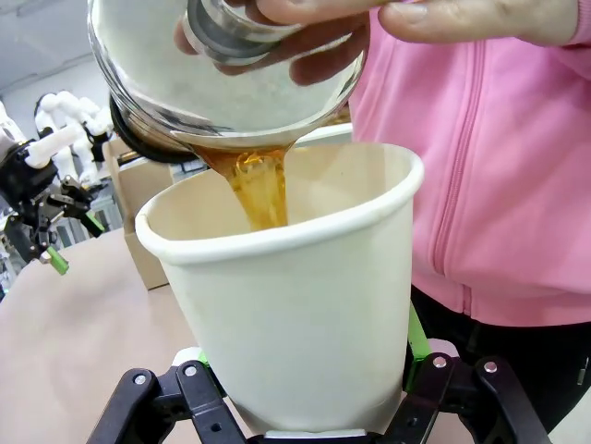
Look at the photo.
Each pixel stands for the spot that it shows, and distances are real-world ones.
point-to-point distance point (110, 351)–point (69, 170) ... 187.7 cm.
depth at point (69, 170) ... 172.8 cm.
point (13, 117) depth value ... 422.7 cm.
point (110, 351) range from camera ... 34.6 cm.
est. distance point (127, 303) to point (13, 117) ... 644.9 cm.
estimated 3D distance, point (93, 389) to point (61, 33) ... 456.9 cm.
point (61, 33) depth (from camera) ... 292.4 cm.
